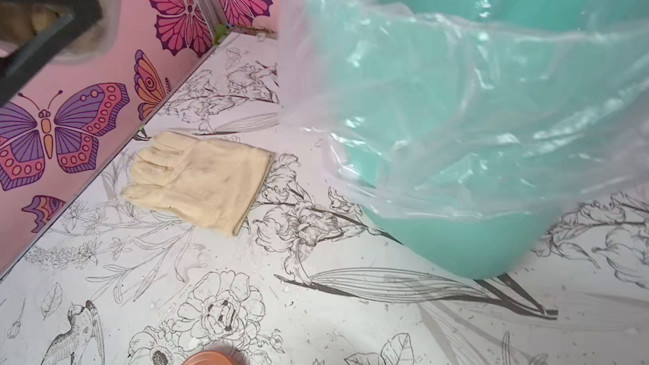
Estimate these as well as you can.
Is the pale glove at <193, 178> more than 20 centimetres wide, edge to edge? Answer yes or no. No.
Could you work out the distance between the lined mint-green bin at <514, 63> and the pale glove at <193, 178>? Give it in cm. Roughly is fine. 44
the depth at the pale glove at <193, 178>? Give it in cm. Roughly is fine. 50
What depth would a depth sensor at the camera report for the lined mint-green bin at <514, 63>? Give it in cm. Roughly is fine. 13
